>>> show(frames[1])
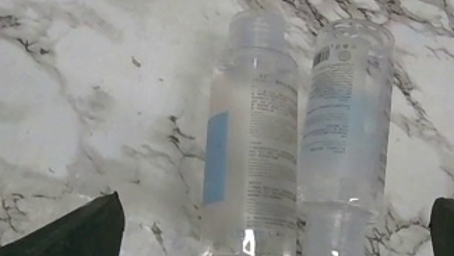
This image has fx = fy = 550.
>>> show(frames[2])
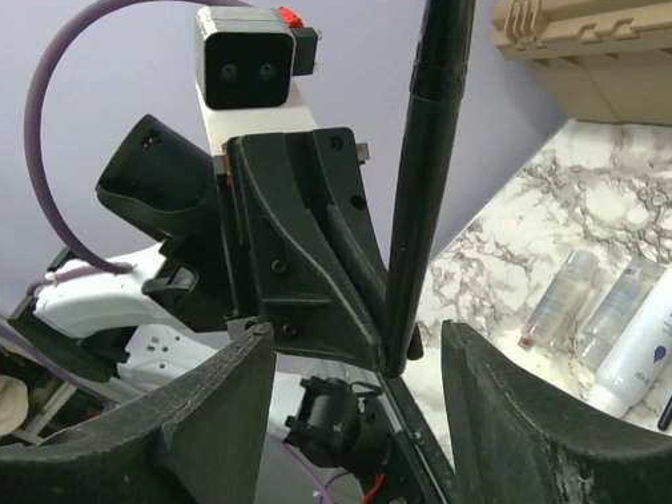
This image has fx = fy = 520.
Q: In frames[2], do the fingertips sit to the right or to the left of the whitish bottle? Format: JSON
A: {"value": "left"}
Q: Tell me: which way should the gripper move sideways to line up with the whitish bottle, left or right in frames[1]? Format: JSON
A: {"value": "right"}
